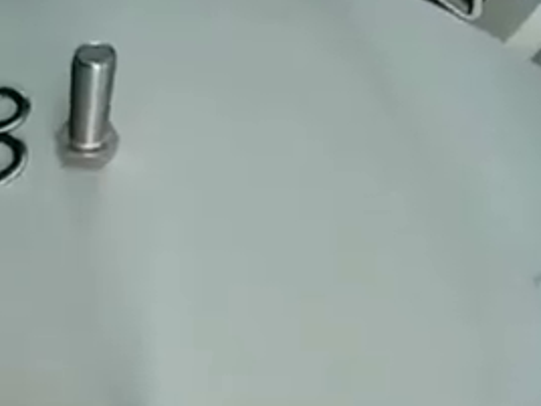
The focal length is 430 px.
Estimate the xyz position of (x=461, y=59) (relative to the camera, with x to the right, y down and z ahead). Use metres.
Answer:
(0.268, -0.204, 0.522)

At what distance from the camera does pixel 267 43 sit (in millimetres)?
328

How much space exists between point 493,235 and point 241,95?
0.764ft

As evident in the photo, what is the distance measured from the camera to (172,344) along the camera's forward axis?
0.174 metres

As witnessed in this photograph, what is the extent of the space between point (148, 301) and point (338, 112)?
20.4 cm

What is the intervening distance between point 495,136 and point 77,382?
1.553 ft

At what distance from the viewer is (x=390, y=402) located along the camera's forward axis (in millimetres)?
206

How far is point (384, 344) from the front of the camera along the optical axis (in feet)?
0.731

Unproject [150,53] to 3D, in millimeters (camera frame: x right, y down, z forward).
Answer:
(-74, -104, 270)

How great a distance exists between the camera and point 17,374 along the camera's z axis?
0.138 m

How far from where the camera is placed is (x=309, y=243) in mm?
235

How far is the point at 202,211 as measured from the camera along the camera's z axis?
0.711ft

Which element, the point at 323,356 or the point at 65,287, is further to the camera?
the point at 323,356

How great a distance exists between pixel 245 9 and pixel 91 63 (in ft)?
0.754

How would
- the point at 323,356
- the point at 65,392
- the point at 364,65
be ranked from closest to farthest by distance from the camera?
the point at 65,392 < the point at 323,356 < the point at 364,65

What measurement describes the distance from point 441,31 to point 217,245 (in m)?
0.524

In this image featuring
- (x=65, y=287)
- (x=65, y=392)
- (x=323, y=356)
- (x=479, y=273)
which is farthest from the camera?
(x=479, y=273)

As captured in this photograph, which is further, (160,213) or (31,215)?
(160,213)

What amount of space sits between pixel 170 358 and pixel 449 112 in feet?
1.204

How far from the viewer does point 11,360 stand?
140mm

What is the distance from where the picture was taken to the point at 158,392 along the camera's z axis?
0.524 feet

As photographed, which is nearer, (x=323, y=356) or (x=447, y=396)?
(x=323, y=356)

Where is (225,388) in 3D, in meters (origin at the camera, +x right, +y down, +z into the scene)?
(-0.018, 0.081, 0.173)
